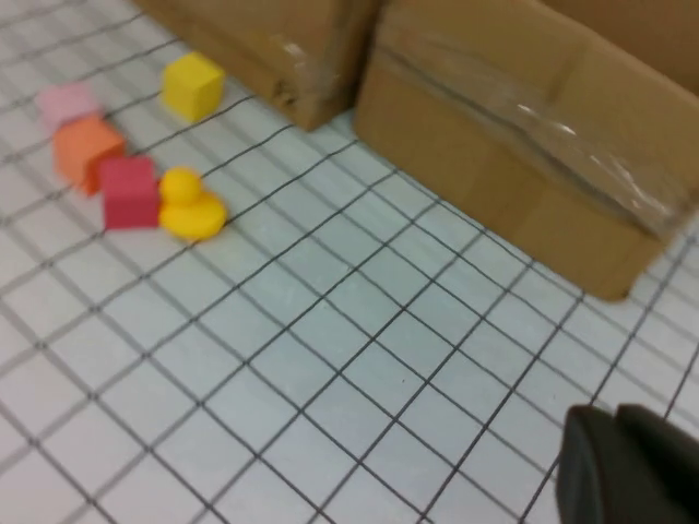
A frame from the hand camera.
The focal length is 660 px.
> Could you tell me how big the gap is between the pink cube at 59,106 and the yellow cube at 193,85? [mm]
Approx. 64 mm
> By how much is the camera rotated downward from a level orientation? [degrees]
Approx. 48 deg
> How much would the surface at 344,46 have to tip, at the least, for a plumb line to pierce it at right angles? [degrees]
Approx. 89 deg
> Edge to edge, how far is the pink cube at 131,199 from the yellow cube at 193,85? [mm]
Approx. 90 mm
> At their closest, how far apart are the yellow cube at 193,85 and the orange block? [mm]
Approx. 79 mm
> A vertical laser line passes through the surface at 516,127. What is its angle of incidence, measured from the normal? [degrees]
Approx. 80 deg
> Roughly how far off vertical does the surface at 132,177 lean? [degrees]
Approx. 88 deg
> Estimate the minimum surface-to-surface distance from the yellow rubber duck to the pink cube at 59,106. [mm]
Approx. 75 mm
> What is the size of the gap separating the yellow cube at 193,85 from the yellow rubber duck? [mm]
Approx. 97 mm
